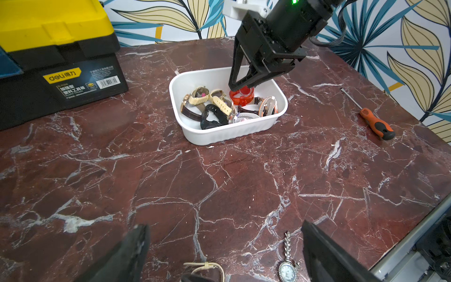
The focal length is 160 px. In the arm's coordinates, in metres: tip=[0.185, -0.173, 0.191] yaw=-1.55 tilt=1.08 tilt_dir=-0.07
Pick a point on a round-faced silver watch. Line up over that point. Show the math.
Round-faced silver watch: pixel (287, 269)
Going straight down, the gripper lands at: (206, 245)
Error right in the picture ≈ 0.123 m
Error up in the picture ≈ -0.030 m
Picture right, in the arm's axes = (cos(yaw), sin(yaw)) = (cos(-1.55), sin(-1.55)) = (0.021, -1.000)
Picture up, in the arm's axes = (-sin(yaw), cos(yaw)) = (1.000, 0.021)
Move = error right × picture right + error up × picture up = 0.123 × (0.021, -1.000) + (-0.030) × (1.000, 0.021) = (-0.027, -0.124) m
Target = tip + move = (0.185, -0.173) + (-0.027, -0.124) = (0.158, -0.297) m
Length of the move = √((-0.027)² + (-0.124)²) = 0.127 m
Lined up before the move (within 0.02 m)? 0.127 ≥ 0.02, so no
